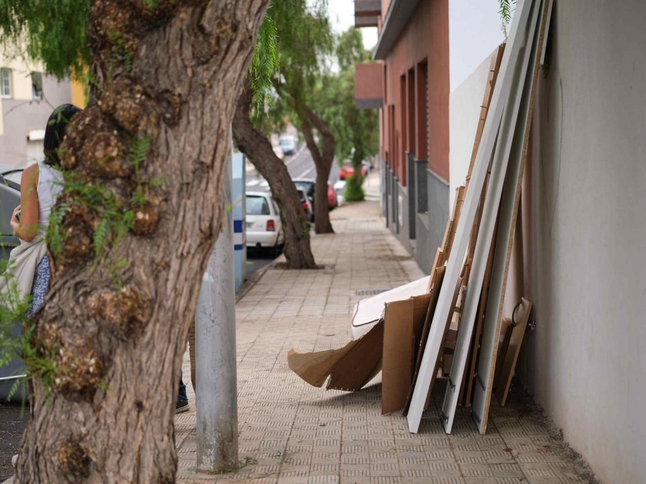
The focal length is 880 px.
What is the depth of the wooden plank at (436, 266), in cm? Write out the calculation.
Endpoints: (442, 246), (430, 291)
Real size ~ 30.2 cm
Apparent size = sqrt((442 - 430)**2 + (291 - 246)**2) = 47 px
Distance from the camera = focal length * real size / apparent size = 880 * 30.2 / 47 = 565.4 cm
